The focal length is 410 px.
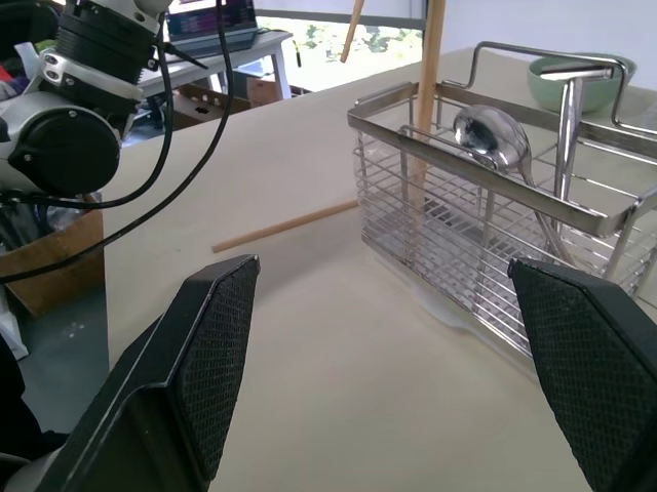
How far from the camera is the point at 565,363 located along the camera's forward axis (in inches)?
2.99

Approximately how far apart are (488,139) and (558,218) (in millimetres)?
67

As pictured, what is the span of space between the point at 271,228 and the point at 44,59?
0.231m

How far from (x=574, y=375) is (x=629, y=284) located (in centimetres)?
24.0

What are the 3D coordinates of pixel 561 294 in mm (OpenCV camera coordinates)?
(46, 10, 78)

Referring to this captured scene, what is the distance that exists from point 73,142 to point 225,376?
0.834ft

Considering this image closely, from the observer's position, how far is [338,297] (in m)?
0.344

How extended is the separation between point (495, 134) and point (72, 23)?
27.7cm

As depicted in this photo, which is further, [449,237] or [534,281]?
[449,237]

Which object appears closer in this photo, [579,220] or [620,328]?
[620,328]

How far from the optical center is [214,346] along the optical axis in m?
0.070

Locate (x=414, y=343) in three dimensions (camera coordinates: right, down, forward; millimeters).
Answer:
(66, 72, 296)

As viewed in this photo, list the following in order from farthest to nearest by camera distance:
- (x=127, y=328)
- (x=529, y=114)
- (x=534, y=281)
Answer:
(x=127, y=328) → (x=529, y=114) → (x=534, y=281)

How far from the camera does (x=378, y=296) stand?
33.8cm

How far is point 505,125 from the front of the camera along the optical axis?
236 mm

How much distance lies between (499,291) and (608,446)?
0.216 metres

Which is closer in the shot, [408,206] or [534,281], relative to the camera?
[534,281]

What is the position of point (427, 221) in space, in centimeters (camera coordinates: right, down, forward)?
(7.2, -1.6, 28.3)

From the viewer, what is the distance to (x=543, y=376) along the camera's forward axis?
3.32 inches

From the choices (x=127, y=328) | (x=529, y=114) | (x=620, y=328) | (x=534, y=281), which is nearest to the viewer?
(x=620, y=328)

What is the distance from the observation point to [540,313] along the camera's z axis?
0.086 m

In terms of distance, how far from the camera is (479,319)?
0.966 feet

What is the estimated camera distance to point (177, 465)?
62mm
